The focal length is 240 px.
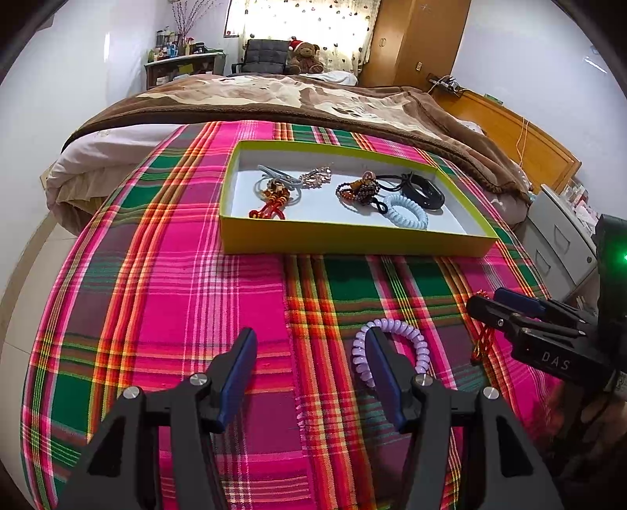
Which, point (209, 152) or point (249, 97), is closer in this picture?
point (209, 152)

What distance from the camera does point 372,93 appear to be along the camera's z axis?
1416 millimetres

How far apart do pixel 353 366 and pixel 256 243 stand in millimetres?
102

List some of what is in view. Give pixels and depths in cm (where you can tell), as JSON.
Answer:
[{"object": "plaid cloth", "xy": [188, 283], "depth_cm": 14.8}, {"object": "brown blanket", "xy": [274, 98], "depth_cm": 75.1}, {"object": "purple coil bracelet", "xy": [392, 345]}]

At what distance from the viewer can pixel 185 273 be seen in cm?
15.2

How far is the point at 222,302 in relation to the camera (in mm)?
144

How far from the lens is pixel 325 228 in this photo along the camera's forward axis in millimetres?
161

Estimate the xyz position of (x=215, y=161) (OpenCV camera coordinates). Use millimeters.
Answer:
(-116, -134, 258)

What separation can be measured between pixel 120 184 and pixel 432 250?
0.342m

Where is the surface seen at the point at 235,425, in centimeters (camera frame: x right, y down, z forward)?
(-3.8, 7.8, 9.9)

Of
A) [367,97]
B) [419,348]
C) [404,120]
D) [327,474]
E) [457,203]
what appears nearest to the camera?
[327,474]

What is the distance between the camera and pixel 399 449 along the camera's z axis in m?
0.100

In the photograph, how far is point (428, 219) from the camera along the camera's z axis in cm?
25.0

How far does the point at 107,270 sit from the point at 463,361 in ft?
0.905

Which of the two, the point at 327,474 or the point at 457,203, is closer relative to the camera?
the point at 327,474

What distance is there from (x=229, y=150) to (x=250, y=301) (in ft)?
0.776

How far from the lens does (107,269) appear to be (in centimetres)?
13.6

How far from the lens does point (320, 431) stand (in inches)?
4.11
